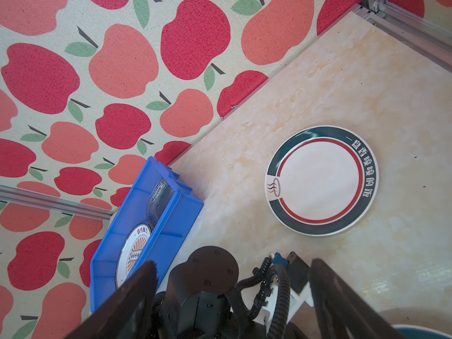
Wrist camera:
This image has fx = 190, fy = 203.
Which side of the jaws is the green-rimmed plate at column 322, row 170 on in the picture, left or right?
right
With the green-rimmed plate at column 322, row 170 as reference, answer right or left: where is the blue plastic bin at column 175, row 223 in the image?
left
Assuming the blue plastic bin at column 175, row 223 stays put, should the green-rimmed plate at column 322, row 170 be carried down or up in the picture to reach it?
down
Would the gripper fingertips undershoot the green-rimmed plate at column 322, row 170 given a forward move of 0.33 m? Write 1 for yes and 0 for no.
0
